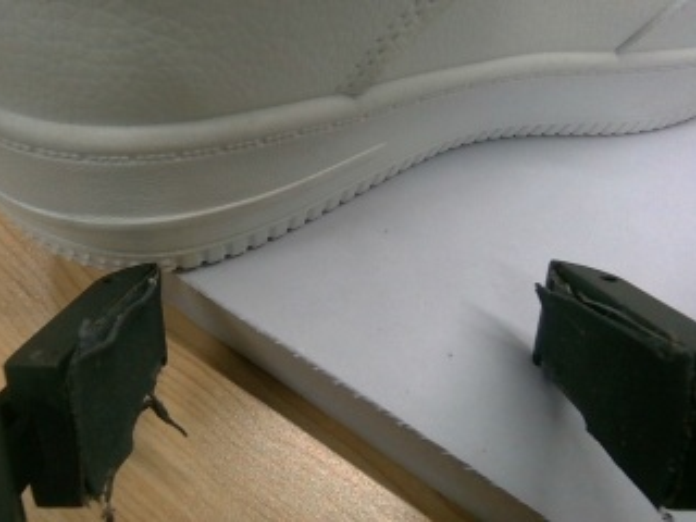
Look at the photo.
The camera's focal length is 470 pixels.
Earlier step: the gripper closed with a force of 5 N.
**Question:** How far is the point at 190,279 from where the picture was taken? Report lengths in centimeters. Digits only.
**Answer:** 10.4

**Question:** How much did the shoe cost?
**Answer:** Can't tell from the photo.

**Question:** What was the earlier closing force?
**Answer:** 5 N

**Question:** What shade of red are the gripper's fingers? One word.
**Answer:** Black

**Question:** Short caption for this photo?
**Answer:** White shoe between gripper fingers

